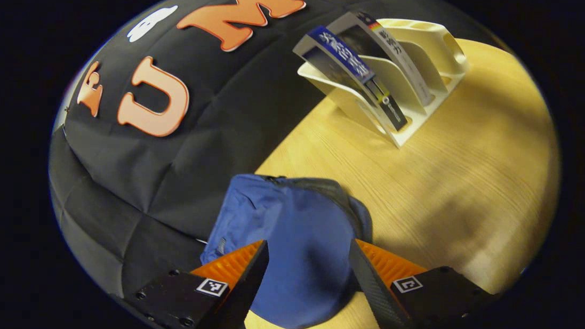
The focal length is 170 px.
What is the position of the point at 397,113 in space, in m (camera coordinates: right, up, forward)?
(0.189, 0.108, 0.258)

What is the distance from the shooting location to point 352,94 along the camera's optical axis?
0.714ft

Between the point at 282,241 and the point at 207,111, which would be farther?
the point at 207,111

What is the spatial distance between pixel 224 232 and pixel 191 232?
0.50m

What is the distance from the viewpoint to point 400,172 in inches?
9.31

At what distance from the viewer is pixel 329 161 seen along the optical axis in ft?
1.31

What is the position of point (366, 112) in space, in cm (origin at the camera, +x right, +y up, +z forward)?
(12.5, 10.2, 26.1)

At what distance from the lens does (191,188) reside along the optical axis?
0.68 metres

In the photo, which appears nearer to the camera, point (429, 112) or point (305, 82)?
point (429, 112)

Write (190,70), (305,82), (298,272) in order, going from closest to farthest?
(298,272) → (190,70) → (305,82)

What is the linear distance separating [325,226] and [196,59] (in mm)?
653

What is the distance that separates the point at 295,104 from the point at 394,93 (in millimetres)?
415

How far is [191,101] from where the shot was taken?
494 millimetres

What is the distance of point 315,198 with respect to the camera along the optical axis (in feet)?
0.80

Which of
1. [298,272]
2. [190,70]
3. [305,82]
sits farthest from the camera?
[305,82]

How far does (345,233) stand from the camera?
7.29 inches

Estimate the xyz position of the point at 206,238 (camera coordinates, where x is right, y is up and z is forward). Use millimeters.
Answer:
(-470, -441, 758)

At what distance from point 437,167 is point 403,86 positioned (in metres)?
0.17

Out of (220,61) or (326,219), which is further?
(220,61)

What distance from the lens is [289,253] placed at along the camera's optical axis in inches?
8.46

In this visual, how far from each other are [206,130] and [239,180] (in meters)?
0.30

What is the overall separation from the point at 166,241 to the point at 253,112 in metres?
0.75

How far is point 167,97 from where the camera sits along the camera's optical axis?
447mm
